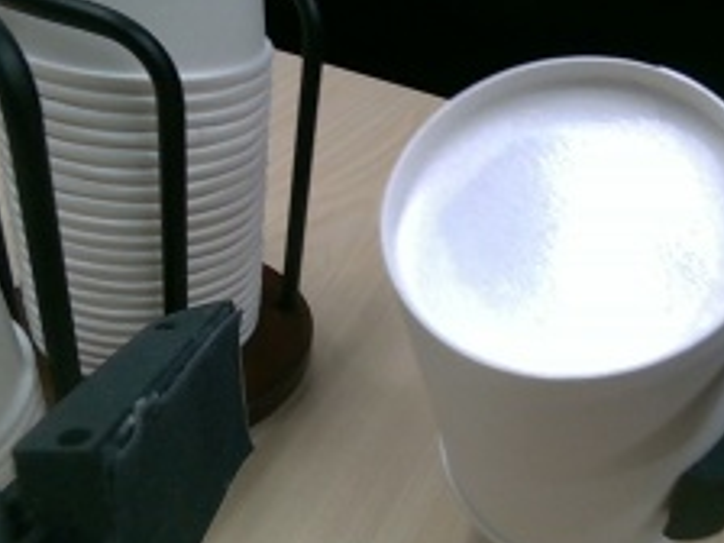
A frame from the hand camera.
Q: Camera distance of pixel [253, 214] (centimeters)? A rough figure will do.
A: 23
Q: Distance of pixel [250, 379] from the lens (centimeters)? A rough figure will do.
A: 24
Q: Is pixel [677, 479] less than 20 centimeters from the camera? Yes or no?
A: Yes.
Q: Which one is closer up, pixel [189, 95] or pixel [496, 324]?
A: pixel [496, 324]
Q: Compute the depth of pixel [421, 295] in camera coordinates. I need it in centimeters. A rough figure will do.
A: 10
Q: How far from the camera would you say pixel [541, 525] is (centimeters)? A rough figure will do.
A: 13
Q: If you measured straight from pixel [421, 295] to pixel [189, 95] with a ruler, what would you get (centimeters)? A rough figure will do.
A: 11
